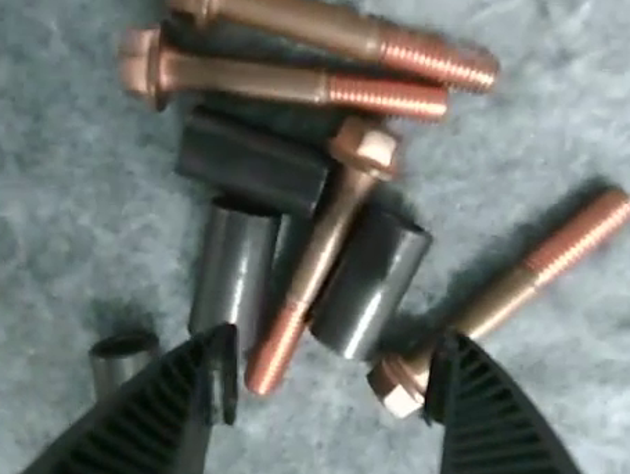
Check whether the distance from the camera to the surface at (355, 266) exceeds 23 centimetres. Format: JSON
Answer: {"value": false}
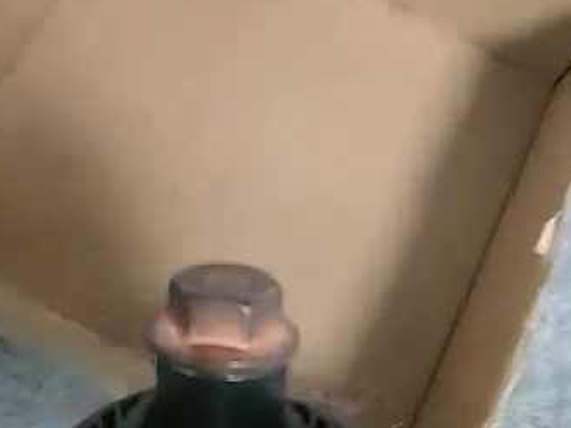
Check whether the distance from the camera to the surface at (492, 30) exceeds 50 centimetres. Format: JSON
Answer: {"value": false}
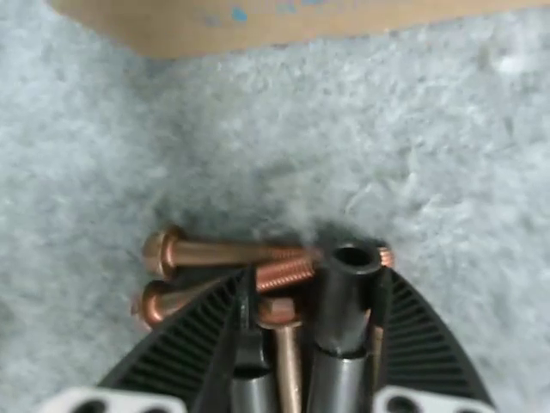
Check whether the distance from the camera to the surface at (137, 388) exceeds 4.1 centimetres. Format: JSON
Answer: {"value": true}
